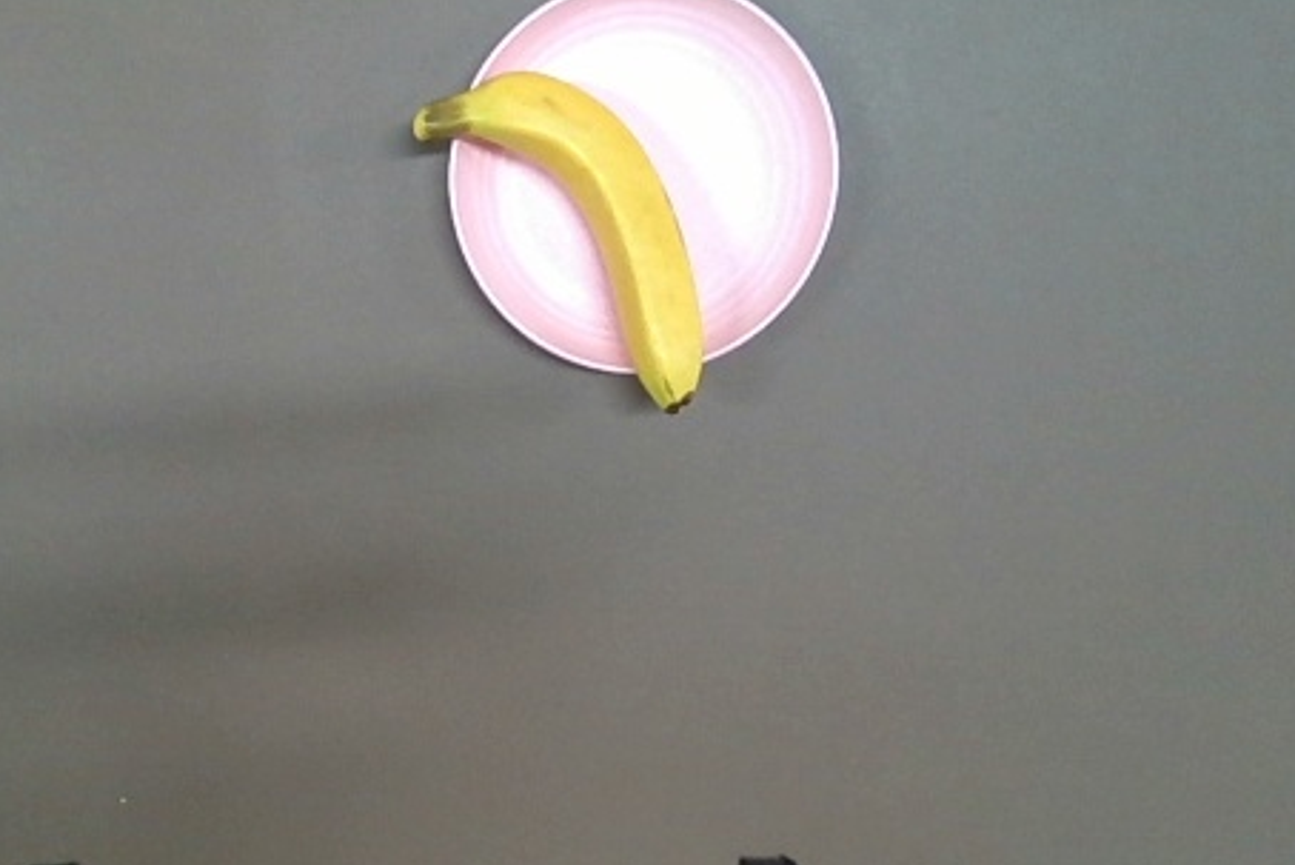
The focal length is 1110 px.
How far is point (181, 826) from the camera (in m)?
0.67
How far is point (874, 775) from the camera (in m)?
0.65
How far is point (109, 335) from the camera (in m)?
0.61
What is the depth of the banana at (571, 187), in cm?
53.8
